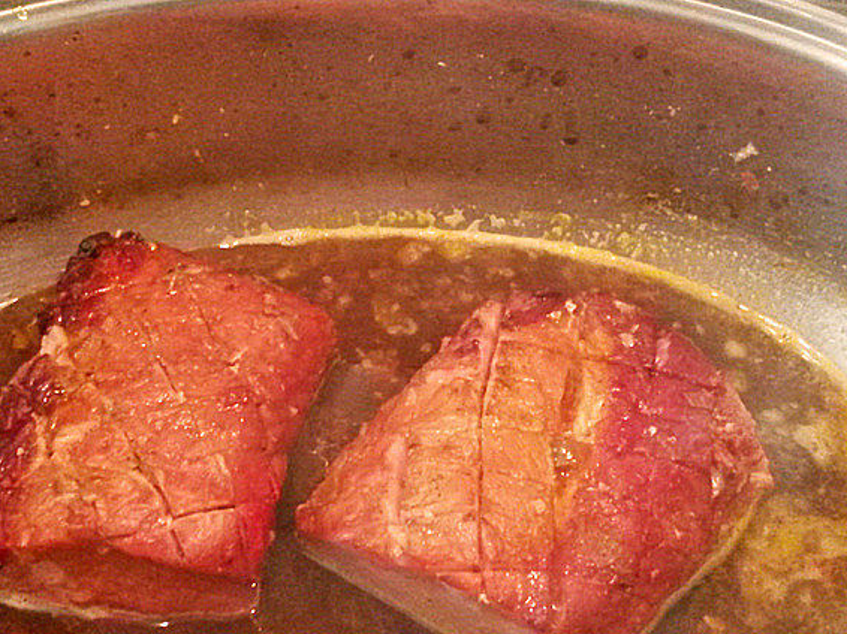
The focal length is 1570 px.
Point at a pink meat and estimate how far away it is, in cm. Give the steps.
Pixel: (543, 486)
Opposite edges: (328, 567), (741, 410)
Size in pixels = √((741 - 328)² + (567 - 410)²) = 442 px
Real size ≈ 11.5 cm
Distance = focal length · real size / size in pixels = 1570 · 11.5 / 442 = 40.8 cm
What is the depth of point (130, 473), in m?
0.408
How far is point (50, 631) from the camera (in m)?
0.419
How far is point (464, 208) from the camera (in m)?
0.534
